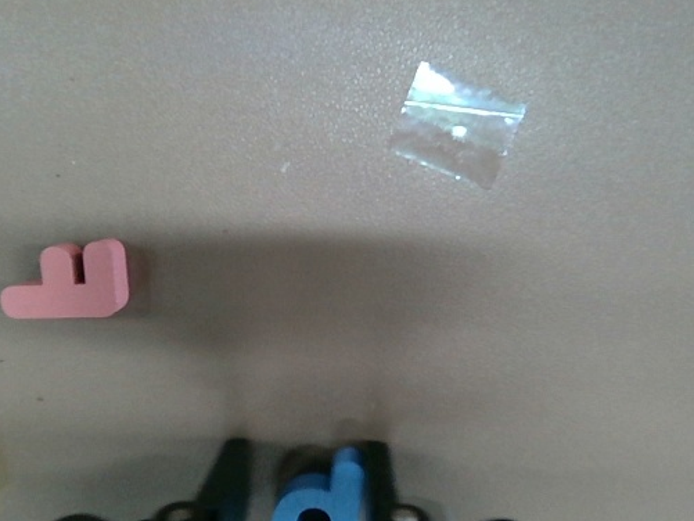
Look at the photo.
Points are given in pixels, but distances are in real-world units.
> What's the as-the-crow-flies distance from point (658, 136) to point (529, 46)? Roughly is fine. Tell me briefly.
Somewhere around 42 mm.
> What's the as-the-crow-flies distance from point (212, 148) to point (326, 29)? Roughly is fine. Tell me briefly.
Somewhere around 43 mm.
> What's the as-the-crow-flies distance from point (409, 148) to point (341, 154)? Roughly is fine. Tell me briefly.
Somewhere around 18 mm.
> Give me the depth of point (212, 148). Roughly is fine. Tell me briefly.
I'd estimate 144 mm.
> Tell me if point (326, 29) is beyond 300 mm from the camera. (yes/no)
no
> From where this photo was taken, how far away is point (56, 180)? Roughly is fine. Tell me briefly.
Point (56, 180) sits about 145 mm away.
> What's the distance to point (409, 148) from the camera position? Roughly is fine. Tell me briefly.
That's 144 mm.
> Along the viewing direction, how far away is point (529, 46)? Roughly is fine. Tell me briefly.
Looks like 140 mm.
